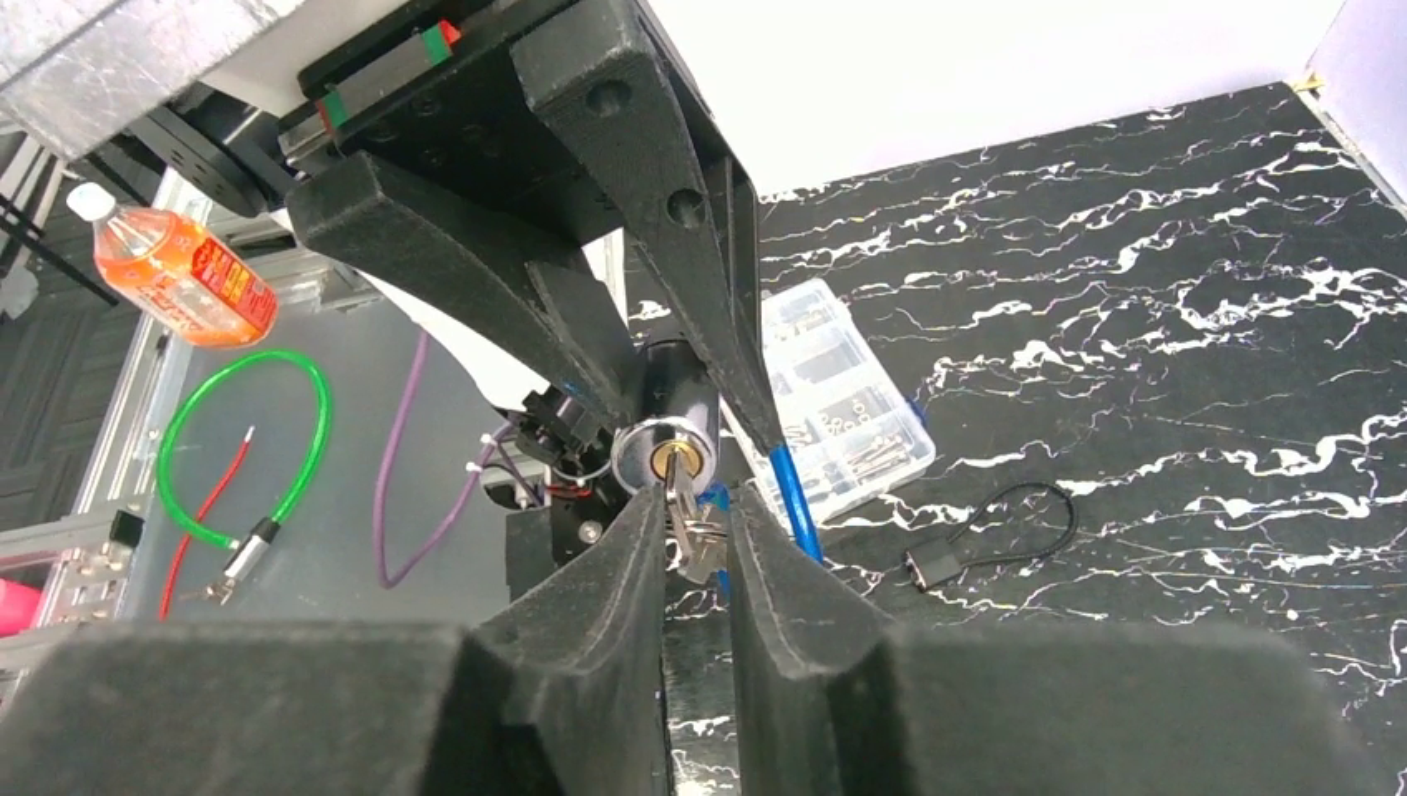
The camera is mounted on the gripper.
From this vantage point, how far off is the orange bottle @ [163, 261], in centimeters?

I'd estimate 67.9 centimeters.

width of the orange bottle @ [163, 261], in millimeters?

Looks like 104 millimeters.

